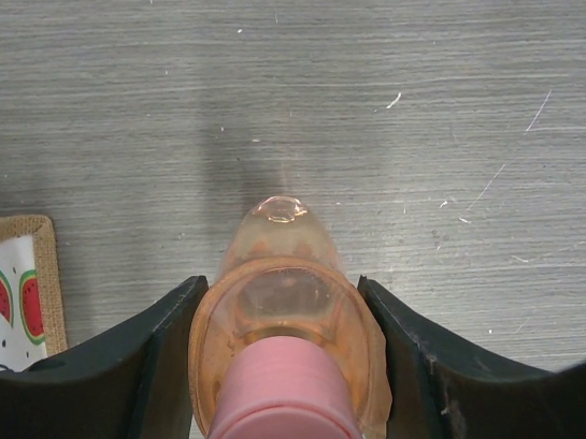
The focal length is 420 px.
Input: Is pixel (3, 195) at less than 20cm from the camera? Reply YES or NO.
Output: NO
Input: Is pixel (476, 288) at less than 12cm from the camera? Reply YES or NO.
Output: NO
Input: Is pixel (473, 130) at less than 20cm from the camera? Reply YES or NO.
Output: NO
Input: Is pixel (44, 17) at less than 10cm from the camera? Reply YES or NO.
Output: NO
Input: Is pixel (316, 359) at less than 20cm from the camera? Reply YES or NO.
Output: YES
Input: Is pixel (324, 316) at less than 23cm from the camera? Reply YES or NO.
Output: YES
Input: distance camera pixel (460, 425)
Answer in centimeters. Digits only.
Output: 6
